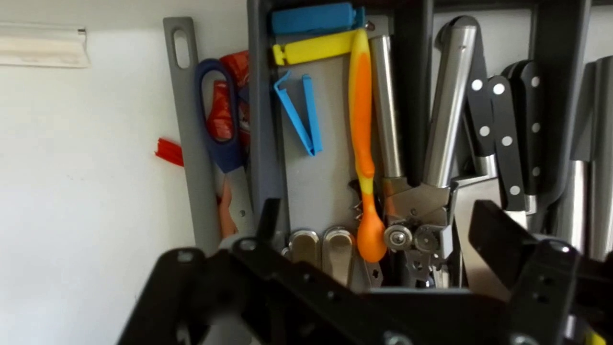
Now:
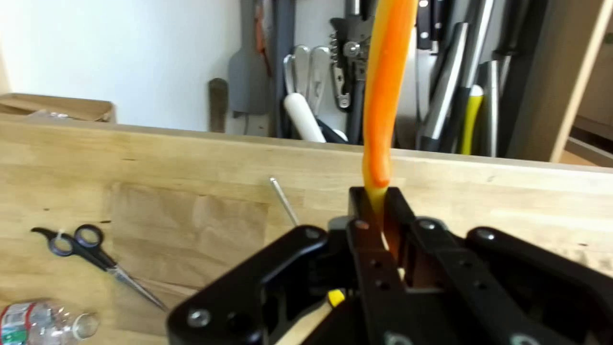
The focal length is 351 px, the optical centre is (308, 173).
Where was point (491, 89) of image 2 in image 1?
out of view
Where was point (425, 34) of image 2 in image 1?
[516, 189]
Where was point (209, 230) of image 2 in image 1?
out of view
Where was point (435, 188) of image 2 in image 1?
out of view
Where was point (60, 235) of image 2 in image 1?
out of view
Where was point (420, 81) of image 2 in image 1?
hidden
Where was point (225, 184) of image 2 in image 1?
out of view
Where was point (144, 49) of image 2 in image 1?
[32, 265]
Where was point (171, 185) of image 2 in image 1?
out of view
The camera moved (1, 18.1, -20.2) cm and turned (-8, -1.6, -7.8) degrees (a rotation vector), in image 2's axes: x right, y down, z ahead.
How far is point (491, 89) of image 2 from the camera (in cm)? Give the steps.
Same point in image 1: out of view, so can't triangulate
Depth: about 48.7 cm
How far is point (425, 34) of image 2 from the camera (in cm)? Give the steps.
Same point in image 1: (516, 189)
Lens distortion: small
Corrected for the turn = (516, 189) rotated by (8, 1.6, 7.8) degrees = (528, 169)
Disparity in y = 169 - 34 = 135 px
Pixels from centre = 169 - 173 = -4 px
Depth = (focal length * move down - pixels from centre * move ahead) / disparity = (351 * 18.1 - (-4) * (-20.2)) / 135 = (6353.1 - 80.8) / 135 = 6272.3 / 135 = 46.5 cm
